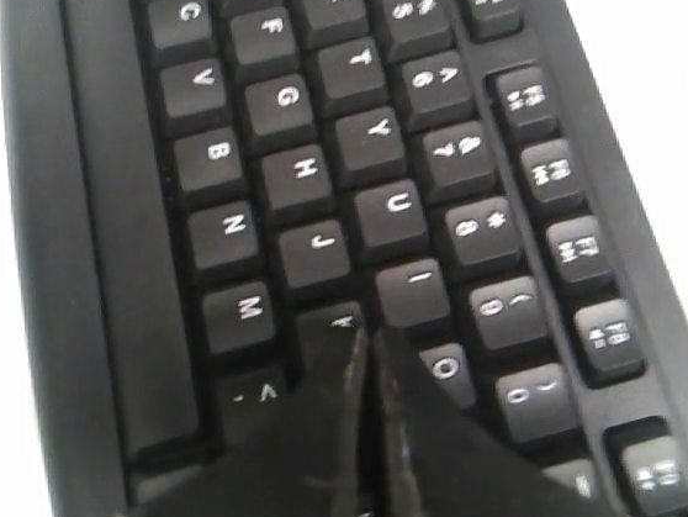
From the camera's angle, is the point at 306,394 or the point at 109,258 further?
the point at 109,258

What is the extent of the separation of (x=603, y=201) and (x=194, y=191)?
0.306 feet

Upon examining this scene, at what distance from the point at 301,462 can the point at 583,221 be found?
3.57 inches

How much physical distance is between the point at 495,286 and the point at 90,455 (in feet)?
0.305

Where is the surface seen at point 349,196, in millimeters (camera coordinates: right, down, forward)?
(1, -14, 138)

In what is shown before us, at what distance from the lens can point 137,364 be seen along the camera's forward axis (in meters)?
0.134

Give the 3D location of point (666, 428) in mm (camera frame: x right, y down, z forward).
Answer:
(66, 35, 126)

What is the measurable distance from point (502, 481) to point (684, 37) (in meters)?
0.156

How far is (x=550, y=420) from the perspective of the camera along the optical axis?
4.94 inches

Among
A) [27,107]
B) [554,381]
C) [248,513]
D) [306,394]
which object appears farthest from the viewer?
[27,107]

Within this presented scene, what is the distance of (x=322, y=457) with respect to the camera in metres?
0.071

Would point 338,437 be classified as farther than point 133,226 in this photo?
No

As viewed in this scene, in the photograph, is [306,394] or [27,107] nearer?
[306,394]

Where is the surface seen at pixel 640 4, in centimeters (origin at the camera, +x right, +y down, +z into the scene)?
(8.5, -7.3, 17.0)

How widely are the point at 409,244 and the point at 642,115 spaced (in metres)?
0.080

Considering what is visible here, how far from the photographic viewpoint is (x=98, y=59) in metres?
0.151

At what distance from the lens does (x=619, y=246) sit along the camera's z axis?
0.134 m

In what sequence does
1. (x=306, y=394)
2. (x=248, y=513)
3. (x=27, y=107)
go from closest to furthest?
(x=248, y=513) → (x=306, y=394) → (x=27, y=107)

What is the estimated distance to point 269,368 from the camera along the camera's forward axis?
0.131 meters

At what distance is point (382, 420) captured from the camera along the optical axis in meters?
0.087

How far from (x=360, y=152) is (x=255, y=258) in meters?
0.034

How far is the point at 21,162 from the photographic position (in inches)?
5.93

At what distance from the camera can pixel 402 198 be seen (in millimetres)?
137
